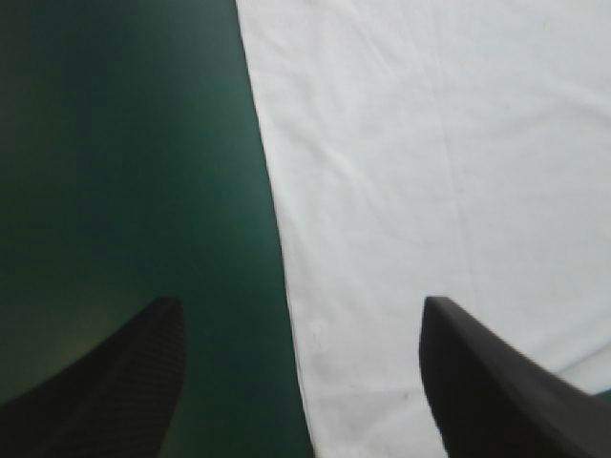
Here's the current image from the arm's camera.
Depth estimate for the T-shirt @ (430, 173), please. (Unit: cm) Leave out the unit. 33.2
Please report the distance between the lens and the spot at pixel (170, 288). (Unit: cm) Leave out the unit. 31.4
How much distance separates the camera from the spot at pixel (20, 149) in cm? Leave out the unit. 32.0
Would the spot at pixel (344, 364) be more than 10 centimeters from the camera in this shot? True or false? True
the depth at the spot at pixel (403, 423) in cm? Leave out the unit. 30.8
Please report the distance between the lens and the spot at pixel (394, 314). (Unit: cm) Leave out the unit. 31.9
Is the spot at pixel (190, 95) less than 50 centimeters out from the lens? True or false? True
